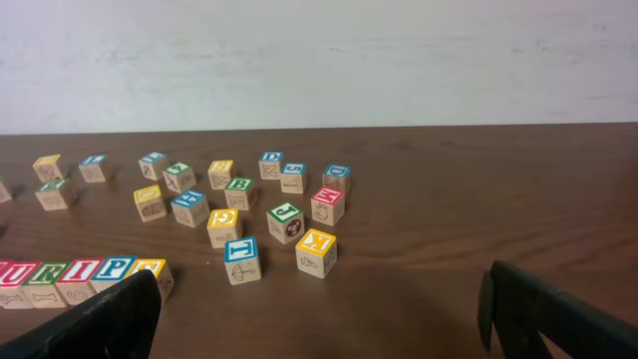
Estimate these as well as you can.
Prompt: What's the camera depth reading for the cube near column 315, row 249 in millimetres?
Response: 300 mm

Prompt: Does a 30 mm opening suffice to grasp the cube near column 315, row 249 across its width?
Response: No

